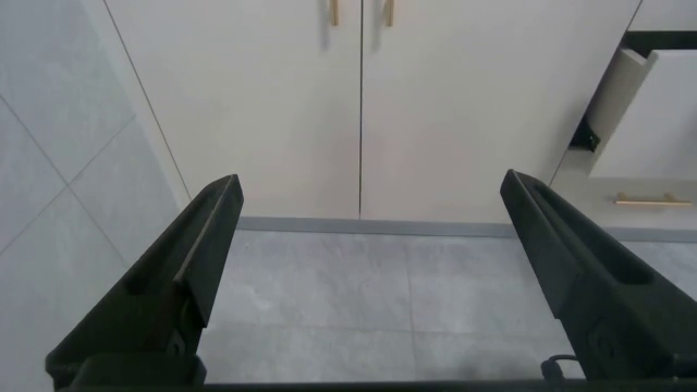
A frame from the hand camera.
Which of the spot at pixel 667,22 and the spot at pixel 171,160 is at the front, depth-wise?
The spot at pixel 667,22.

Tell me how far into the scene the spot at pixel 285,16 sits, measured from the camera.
About 566 mm.

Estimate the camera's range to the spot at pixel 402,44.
About 591 mm.

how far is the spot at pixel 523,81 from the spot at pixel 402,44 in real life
About 230 mm.

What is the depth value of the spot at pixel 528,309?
About 849 mm.

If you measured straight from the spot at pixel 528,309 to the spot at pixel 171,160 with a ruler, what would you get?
About 902 mm.

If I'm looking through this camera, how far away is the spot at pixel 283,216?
About 901 mm.

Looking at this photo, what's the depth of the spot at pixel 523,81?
About 629 mm.

